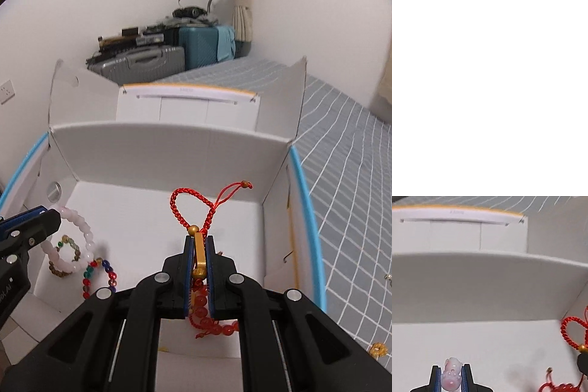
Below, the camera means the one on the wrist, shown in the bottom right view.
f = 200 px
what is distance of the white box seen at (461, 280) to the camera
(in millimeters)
About 233 mm.
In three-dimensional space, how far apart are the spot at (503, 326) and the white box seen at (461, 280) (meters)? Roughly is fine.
About 0.11 m, straight-line.
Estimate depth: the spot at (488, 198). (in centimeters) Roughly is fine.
That's 81 cm.
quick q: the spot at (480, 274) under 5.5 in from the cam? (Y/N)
N
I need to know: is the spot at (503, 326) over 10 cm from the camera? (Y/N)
Y
